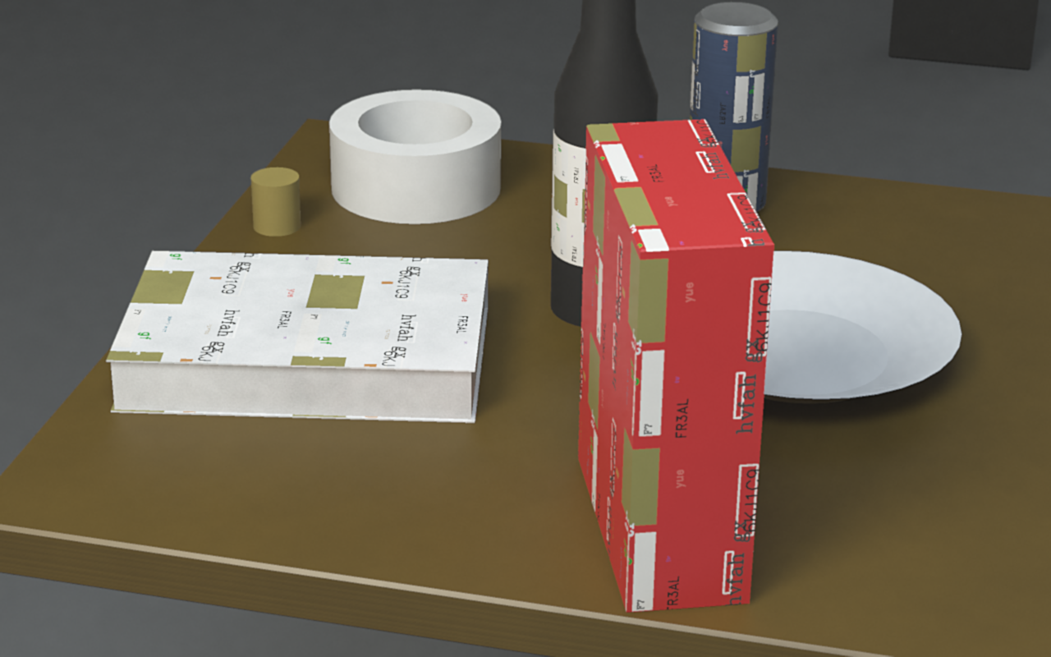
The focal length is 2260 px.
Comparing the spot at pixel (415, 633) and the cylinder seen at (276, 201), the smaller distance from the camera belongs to the spot at pixel (415, 633).
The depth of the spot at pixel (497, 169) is 1.50 m.
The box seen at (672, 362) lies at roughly 1.02 m from the camera.
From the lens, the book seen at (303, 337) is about 1.26 m away.
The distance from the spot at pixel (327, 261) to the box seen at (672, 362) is 0.38 m.
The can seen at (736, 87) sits 1.43 m from the camera.
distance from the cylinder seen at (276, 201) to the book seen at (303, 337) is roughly 0.20 m
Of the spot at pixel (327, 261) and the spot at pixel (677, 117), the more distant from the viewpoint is the spot at pixel (677, 117).
